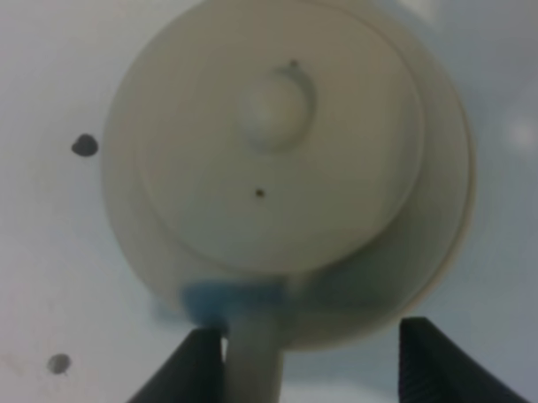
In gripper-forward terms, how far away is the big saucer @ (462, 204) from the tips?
2.3 inches
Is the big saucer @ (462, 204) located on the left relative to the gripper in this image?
No
